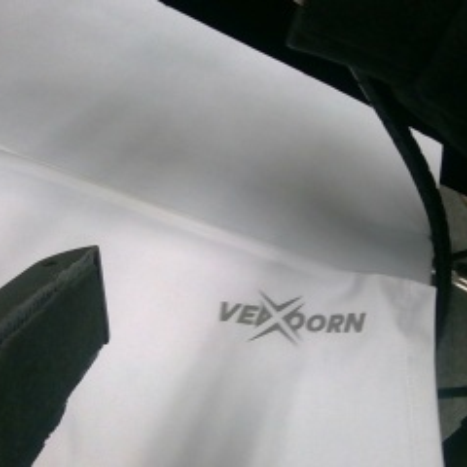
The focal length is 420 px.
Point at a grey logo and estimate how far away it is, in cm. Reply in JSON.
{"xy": [273, 316], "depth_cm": 19.1}
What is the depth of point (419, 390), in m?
0.193
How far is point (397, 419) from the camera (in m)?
0.180
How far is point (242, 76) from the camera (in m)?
0.307
